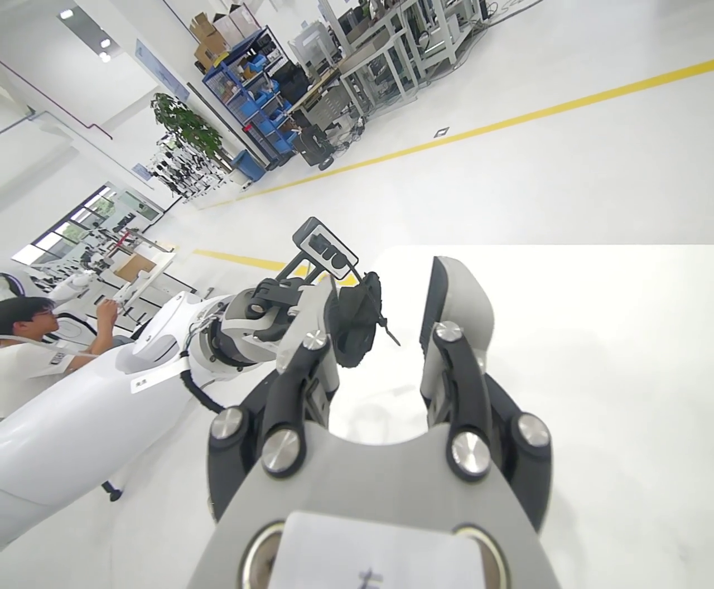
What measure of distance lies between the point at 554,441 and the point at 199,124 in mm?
6146

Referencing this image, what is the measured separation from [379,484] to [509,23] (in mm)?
4512

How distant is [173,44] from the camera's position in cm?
379.1

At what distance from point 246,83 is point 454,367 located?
537.0cm

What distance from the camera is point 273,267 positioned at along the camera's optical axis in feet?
8.114

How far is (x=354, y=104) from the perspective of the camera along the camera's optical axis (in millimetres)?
3566

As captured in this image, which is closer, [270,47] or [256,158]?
[270,47]

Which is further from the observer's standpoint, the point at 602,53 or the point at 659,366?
the point at 602,53

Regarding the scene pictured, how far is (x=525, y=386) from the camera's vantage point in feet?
0.980

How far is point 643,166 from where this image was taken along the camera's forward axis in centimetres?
115.1

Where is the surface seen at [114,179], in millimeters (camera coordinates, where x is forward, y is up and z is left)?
(5160, 2002, 5485)

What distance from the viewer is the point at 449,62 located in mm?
3160

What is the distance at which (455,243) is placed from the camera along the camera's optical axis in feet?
4.798

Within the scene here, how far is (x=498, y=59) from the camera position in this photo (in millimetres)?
2553

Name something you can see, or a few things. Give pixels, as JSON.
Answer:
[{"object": "thin black zip tie", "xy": [387, 334]}]

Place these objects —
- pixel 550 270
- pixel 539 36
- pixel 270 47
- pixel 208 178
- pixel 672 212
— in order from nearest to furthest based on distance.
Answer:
pixel 550 270, pixel 672 212, pixel 539 36, pixel 270 47, pixel 208 178

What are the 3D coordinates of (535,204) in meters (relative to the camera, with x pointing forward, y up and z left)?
(1.336, 0.381, -0.846)

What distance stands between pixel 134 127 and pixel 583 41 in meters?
7.320
